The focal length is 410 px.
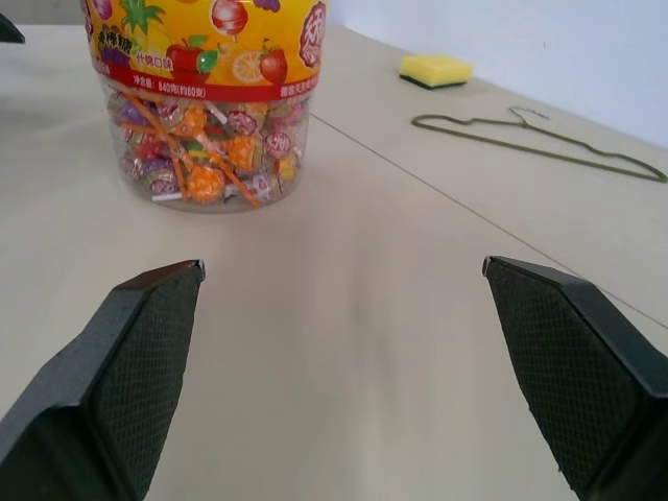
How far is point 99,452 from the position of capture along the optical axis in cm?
5.8

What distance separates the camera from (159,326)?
0.075 m

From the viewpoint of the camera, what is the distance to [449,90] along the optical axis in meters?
0.583

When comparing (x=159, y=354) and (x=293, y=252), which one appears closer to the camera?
(x=159, y=354)

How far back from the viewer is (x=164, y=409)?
0.248 feet

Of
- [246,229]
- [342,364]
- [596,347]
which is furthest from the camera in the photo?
[246,229]

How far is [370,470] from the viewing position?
0.492ft

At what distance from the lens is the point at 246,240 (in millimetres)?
245

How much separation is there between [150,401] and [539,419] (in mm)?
72

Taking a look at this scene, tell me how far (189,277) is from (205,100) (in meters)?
0.154

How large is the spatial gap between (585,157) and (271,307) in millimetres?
424

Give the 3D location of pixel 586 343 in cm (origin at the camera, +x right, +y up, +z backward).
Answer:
(4.1, -1.5, -6.5)

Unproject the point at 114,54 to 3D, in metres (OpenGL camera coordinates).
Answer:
(-0.109, 0.099, -0.207)

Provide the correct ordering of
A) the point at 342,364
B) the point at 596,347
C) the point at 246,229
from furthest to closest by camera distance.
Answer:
the point at 246,229 → the point at 342,364 → the point at 596,347

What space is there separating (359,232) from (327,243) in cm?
2.7

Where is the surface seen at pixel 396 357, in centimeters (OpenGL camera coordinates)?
(3.1, -5.0, -19.1)

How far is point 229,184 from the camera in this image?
9.81 inches

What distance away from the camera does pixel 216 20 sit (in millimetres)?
195

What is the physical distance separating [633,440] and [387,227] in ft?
0.734

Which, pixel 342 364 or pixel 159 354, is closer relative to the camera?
pixel 159 354

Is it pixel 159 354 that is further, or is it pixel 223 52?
pixel 223 52

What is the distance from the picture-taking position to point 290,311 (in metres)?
0.203

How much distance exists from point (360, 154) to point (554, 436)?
0.311 m
